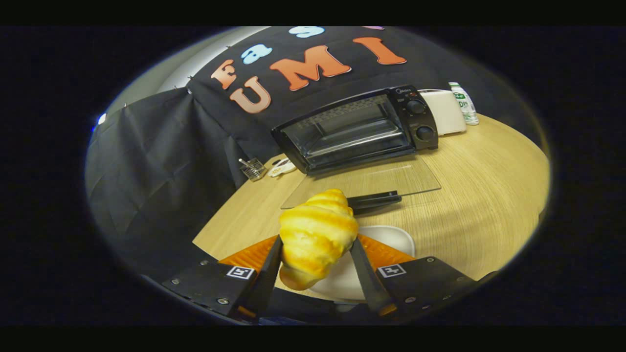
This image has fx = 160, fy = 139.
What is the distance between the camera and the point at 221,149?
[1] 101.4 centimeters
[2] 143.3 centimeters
[1]
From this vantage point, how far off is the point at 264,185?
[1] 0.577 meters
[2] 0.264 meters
[1]
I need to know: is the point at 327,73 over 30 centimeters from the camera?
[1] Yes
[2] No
[1]
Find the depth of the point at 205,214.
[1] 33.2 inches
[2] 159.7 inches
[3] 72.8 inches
[1]
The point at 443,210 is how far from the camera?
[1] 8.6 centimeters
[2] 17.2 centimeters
[2]
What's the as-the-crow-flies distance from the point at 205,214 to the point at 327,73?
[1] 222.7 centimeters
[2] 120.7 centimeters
[2]
